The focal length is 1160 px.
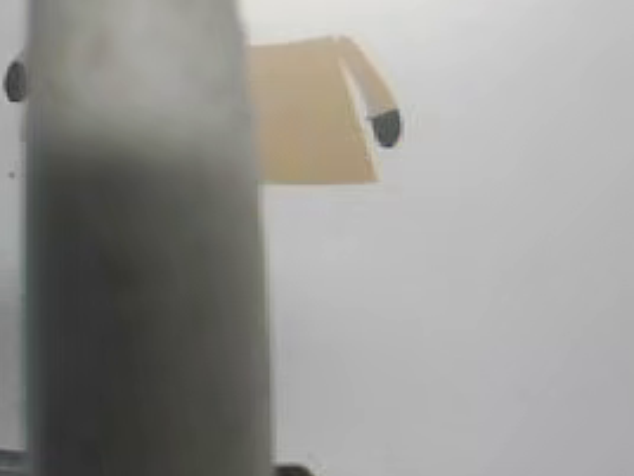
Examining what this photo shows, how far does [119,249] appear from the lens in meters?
0.083

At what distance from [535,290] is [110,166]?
13.6 centimetres

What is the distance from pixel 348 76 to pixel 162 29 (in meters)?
0.115

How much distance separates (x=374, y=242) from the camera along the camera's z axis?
20.3 cm

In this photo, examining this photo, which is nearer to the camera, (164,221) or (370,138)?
(164,221)

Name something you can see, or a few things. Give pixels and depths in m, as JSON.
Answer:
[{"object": "grey handle", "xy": [138, 275], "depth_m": 0.083}]

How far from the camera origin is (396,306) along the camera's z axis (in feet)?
0.673

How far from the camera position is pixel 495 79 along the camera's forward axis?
0.200 metres

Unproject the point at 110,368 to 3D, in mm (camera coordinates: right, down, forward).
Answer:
(-15, 9, 84)

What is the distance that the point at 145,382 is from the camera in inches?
3.29

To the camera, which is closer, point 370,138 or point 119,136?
point 119,136

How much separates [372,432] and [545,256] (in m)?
0.043

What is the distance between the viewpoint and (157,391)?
0.084 meters

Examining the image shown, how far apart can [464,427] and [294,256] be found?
4.4 cm

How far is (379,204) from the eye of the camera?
0.662ft

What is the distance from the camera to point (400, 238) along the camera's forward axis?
20.3 centimetres

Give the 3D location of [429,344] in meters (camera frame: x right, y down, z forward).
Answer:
(0.020, 0.019, 0.207)
